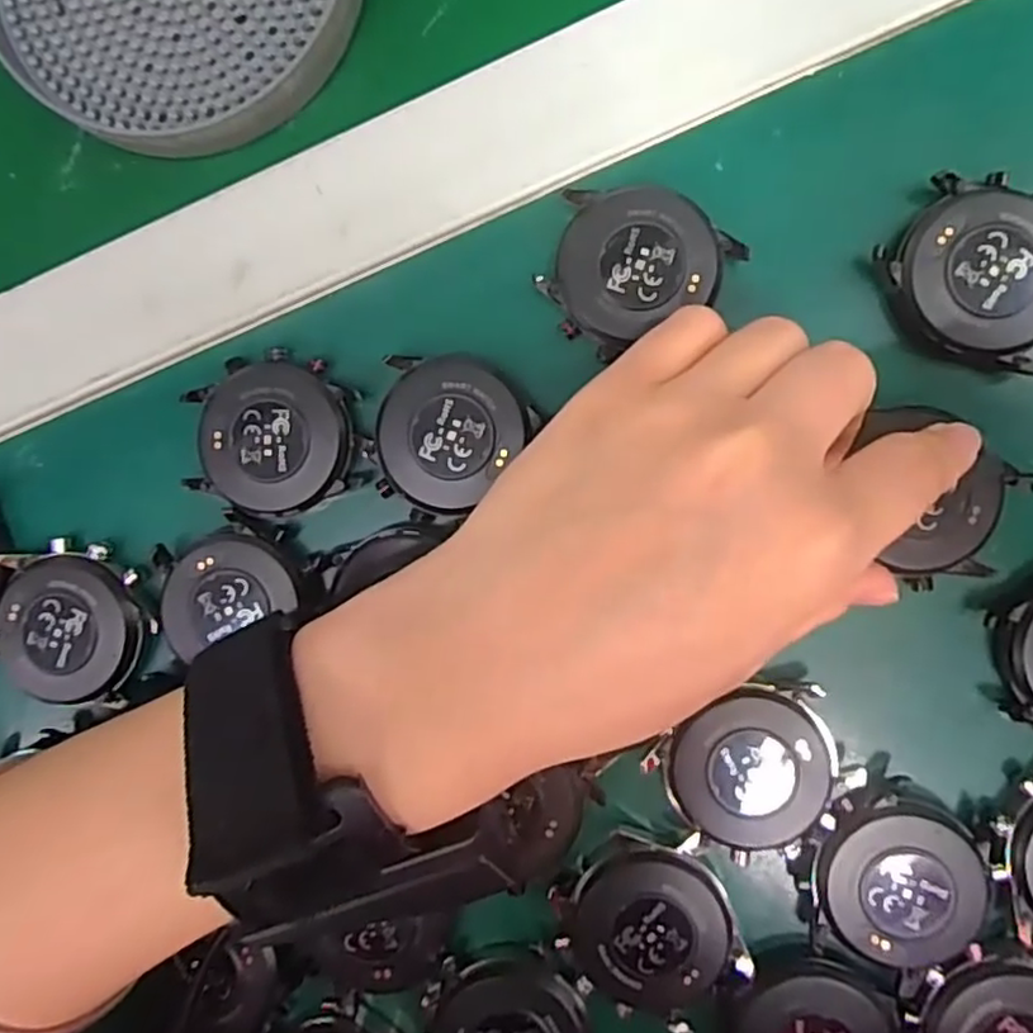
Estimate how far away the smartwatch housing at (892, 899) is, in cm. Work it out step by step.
Edges: (902, 798), (902, 978)
True size ≈ 4.8 cm
Apparent size = 978 - 798 = 180 px
Focal length ≈ 790 px
Distance = focal length × true size / apparent size = 790 × 4.8 / 180 = 21.1 cm
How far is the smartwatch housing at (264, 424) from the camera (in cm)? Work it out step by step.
Edges: (187, 479), (370, 477)
True size ≈ 5.3 cm
Apparent size = √((370 - 187)² + (479 - 477)²) = 183 px
Distance = focal length × true size / apparent size = 790 × 5.3 / 183 = 22.9 cm
